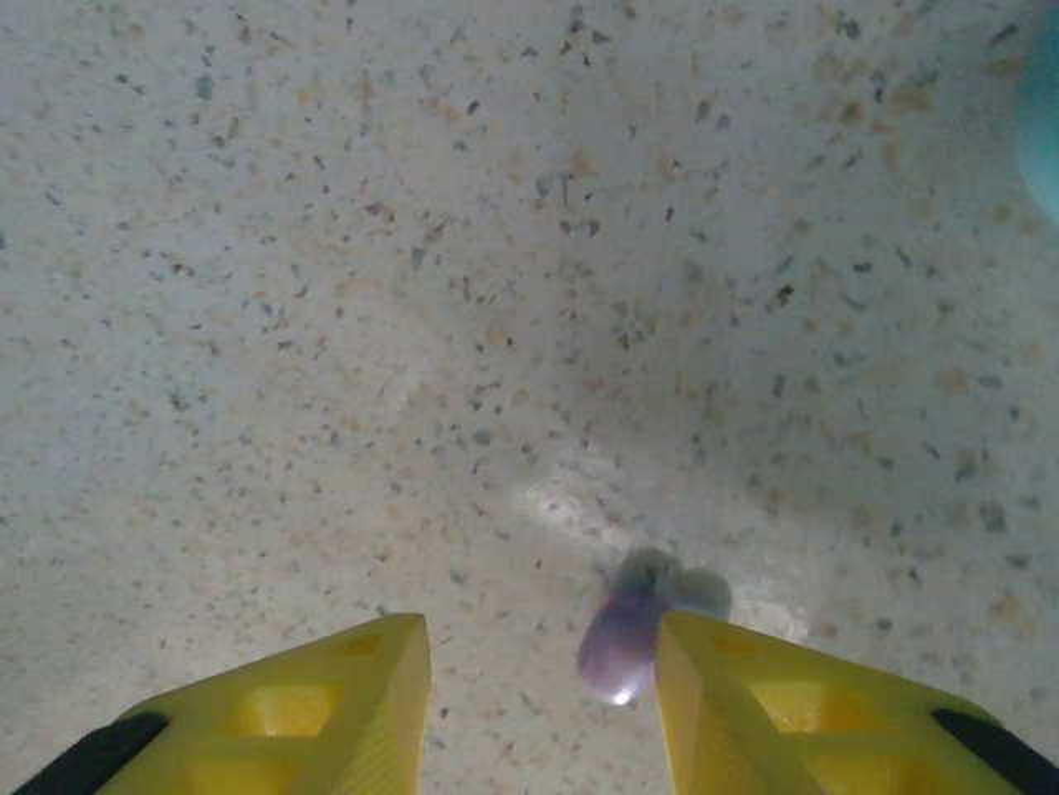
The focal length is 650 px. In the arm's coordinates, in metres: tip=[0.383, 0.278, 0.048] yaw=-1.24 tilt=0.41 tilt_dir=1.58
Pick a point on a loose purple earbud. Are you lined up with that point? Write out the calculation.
Loose purple earbud: at (621, 643)
Spot straight below the gripper: (606, 536)
Error right in the picture ≈ 0.007 m
Error up in the picture ≈ -0.015 m
Picture right, in the arm's axes = (cos(yaw), sin(yaw)) = (cos(-1.24), sin(-1.24)) = (0.325, -0.946)
Picture up, in the arm's axes = (-sin(yaw), cos(yaw)) = (0.946, 0.325)
Move = error right × picture right + error up × picture up = 0.007 × (0.325, -0.946) + (-0.015) × (0.946, 0.325) = (-0.012, -0.011) m
Target = tip + move = (0.383, 0.278) + (-0.012, -0.011) = (0.371, 0.267) m
Distance to move = √((-0.012)² + (-0.011)²) = 0.016 m
Lined up (within 0.02 m)? 0.016 < 0.02, so yes
